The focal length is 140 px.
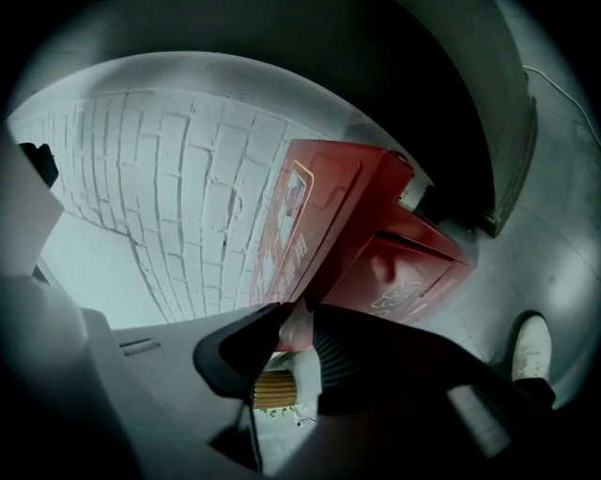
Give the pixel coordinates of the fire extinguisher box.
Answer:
(417,271)

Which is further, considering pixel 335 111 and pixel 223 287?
pixel 223 287

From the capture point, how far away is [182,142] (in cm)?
19.9

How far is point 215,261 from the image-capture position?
0.375m

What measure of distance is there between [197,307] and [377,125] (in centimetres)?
84.6

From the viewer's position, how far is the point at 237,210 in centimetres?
30.7

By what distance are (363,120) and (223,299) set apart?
2.270 feet

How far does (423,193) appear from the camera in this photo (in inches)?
13.36

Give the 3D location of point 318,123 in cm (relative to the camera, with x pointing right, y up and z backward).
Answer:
(3.4, 21.9, -22.7)

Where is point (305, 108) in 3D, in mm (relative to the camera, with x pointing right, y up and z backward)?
(8, 236, -206)

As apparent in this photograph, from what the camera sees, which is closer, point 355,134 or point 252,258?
point 355,134

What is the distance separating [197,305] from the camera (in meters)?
0.486

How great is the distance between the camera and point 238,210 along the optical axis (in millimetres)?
307

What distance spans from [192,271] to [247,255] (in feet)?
0.674

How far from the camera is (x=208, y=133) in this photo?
204 millimetres

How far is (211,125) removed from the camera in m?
0.197

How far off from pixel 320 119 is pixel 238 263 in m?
0.413

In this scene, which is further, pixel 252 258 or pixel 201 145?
pixel 252 258
